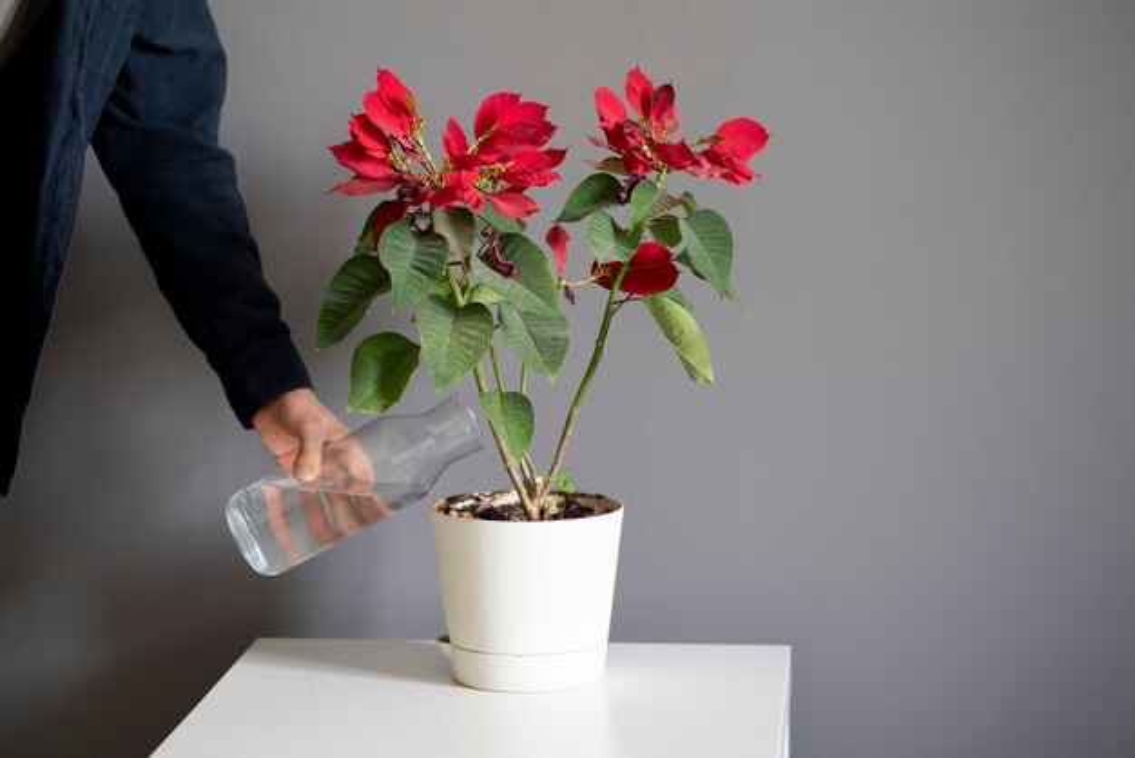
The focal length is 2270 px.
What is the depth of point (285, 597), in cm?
235.9
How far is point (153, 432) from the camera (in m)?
2.351
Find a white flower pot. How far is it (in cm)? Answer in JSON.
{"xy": [526, 599], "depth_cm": 199.0}
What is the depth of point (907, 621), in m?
2.256
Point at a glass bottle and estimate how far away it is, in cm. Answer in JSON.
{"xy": [349, 486], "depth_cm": 204.0}
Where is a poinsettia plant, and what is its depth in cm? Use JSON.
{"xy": [506, 269], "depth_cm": 194.5}
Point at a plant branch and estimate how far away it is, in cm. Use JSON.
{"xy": [497, 434], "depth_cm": 197.9}
